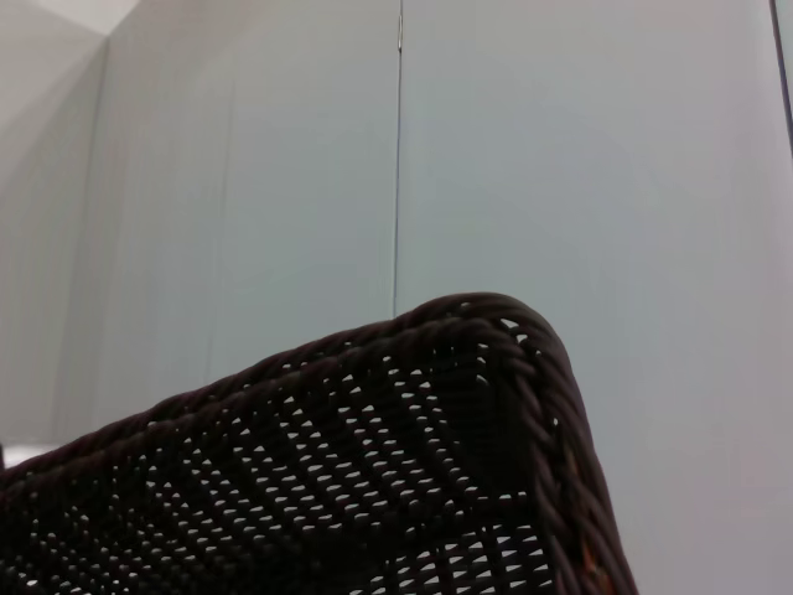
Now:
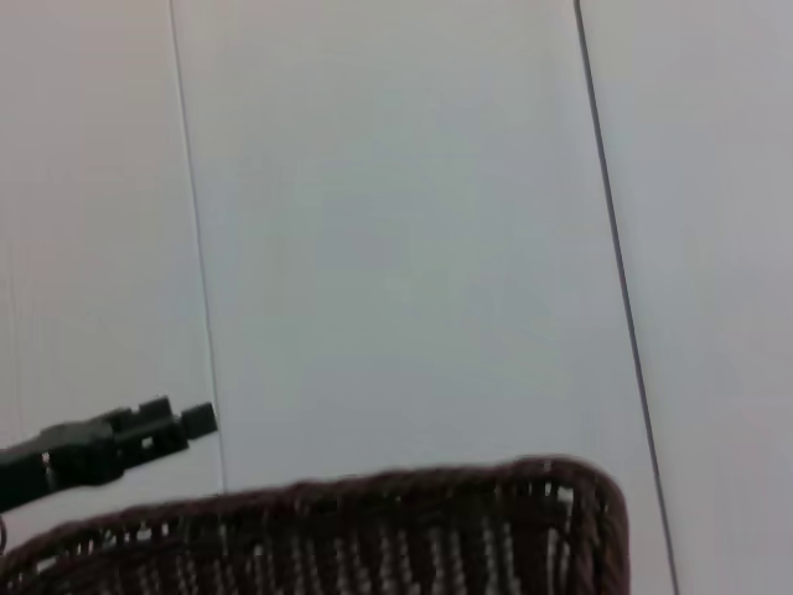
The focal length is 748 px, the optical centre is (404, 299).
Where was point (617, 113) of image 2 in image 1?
out of view
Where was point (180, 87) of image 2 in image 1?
[399, 236]
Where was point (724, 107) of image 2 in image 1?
out of view
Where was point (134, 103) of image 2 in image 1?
[354, 244]
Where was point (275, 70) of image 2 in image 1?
[491, 231]
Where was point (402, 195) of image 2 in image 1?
[606, 358]
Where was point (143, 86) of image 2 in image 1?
[364, 231]
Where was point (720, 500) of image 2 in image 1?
out of view
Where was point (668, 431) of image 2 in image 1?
out of view
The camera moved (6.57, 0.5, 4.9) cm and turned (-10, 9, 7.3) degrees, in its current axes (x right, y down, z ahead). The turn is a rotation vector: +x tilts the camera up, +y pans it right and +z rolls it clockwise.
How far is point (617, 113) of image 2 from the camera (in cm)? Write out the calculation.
Same point in image 1: out of view, so can't triangulate
Depth by eye: about 48.5 cm
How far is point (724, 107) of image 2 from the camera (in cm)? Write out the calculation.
Same point in image 1: out of view, so can't triangulate
Depth by eye: about 45.1 cm
